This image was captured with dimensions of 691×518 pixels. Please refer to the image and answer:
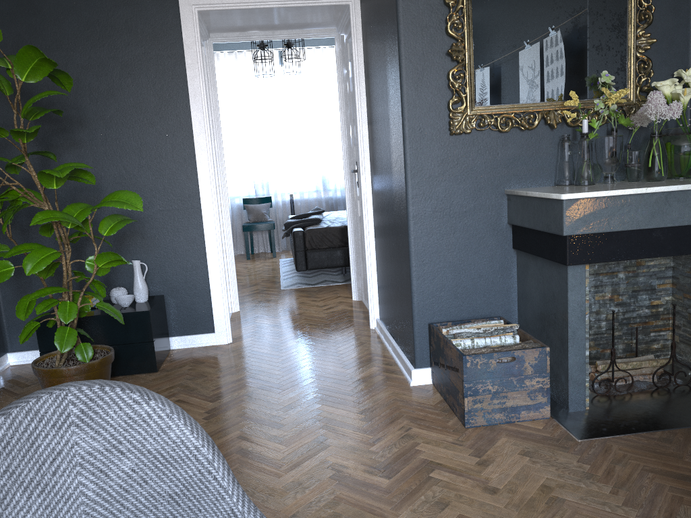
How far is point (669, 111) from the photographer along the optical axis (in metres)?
2.65

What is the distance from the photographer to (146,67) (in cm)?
379

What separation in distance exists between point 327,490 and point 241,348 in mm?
1940

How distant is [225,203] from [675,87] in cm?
328

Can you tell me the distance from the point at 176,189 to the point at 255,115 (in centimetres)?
466

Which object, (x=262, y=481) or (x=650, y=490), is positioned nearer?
(x=650, y=490)

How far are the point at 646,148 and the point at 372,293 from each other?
191 cm

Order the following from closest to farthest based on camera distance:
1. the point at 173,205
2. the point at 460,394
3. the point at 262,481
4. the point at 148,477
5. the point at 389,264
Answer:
the point at 148,477 < the point at 262,481 < the point at 460,394 < the point at 389,264 < the point at 173,205

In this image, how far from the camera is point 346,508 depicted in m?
2.03

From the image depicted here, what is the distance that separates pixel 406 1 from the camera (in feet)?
9.24

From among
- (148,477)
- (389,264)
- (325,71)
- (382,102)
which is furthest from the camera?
(325,71)

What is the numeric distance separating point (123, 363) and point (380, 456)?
188cm

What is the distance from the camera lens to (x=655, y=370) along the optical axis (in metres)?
2.82

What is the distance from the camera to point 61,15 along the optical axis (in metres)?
3.69

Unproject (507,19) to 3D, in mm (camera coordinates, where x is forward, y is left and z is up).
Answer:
(2864, -777, 1194)

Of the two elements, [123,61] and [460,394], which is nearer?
[460,394]

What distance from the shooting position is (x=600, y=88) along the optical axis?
295 cm

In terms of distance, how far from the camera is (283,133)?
27.5 ft

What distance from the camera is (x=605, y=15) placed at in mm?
2915

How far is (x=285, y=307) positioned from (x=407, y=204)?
7.64 ft

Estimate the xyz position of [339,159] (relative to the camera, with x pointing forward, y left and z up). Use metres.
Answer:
(8.45, 0.09, 1.54)

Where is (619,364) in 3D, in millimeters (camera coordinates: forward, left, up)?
(2855, -1309, -458)

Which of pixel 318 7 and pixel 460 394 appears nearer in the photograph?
pixel 460 394
